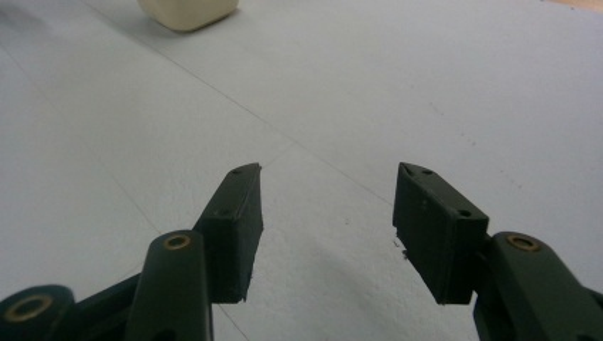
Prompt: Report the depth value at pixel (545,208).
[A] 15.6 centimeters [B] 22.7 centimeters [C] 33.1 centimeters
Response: [A] 15.6 centimeters

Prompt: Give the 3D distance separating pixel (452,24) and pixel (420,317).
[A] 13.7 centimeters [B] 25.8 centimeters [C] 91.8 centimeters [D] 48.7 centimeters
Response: [B] 25.8 centimeters

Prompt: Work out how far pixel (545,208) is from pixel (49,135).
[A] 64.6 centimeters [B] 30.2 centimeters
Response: [B] 30.2 centimeters

